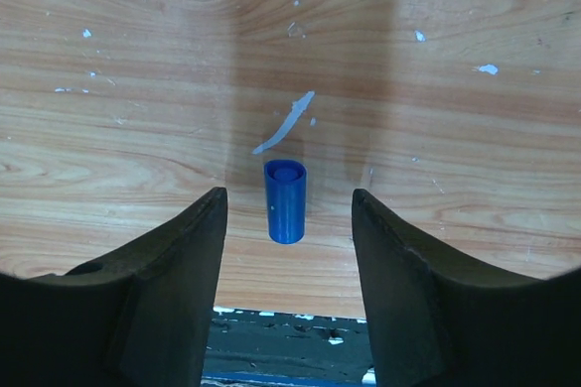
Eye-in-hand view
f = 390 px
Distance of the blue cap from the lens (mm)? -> 141
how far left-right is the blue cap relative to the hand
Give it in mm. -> 4 to the right
